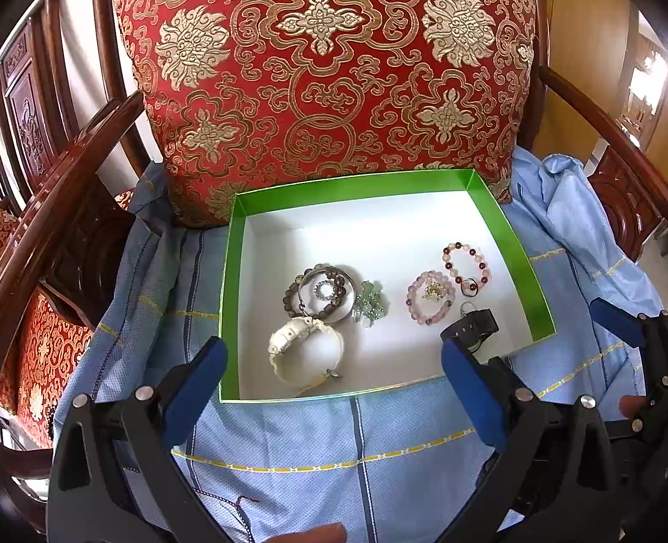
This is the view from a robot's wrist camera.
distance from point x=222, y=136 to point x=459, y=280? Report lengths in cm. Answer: Approx. 28.4 centimetres.
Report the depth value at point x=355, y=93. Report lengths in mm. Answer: Approx. 185 millimetres.
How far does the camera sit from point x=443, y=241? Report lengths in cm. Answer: Approx. 29.5 centimetres.
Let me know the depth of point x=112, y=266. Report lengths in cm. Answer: Approx. 21.0 centimetres.
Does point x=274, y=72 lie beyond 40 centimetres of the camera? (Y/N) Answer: N.
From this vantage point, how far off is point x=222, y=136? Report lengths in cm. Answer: Approx. 20.9 centimetres.
